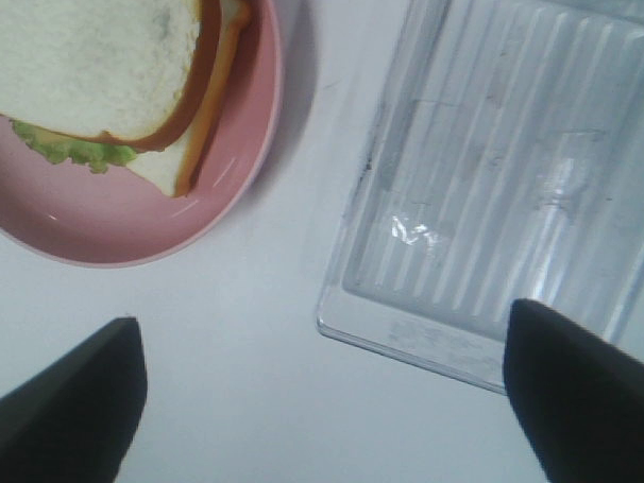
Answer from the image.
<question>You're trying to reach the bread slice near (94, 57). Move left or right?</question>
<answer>left</answer>
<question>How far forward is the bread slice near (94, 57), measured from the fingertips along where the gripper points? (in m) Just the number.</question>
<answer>0.153</answer>
